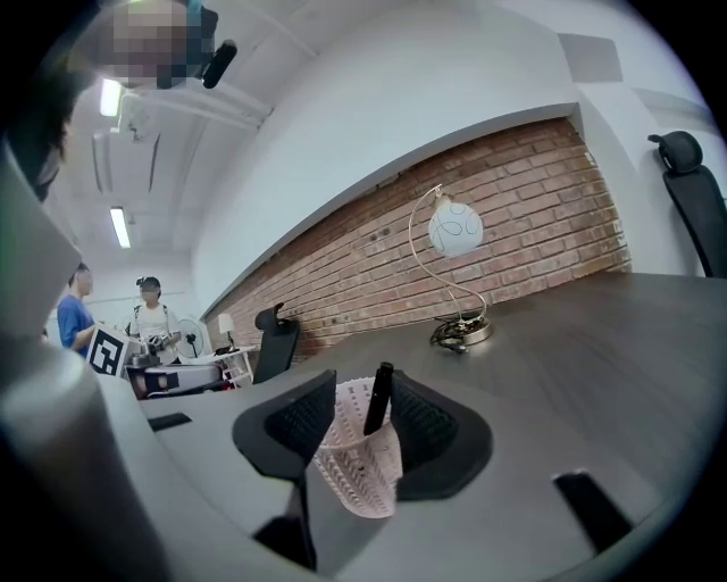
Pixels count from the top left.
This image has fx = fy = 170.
Query: Which is nearest the camera out of the black marker at (377, 398) and the spot at pixel (223, 312)?
Result: the black marker at (377, 398)
Query: If you stretched a string from the spot at pixel (223, 312) straight to the black marker at (377, 398), how long would it be in centimeters?
Result: Just about 295.0 centimetres.
Query: What's the distance to the spot at pixel (309, 288) from the camera position in centimeters?
Result: 107.7 centimetres, roughly.
Query: how far between the spot at pixel (309, 288) and the spot at pixel (490, 265)
Report lengths in centimeters.
Result: Approximately 98.4 centimetres.
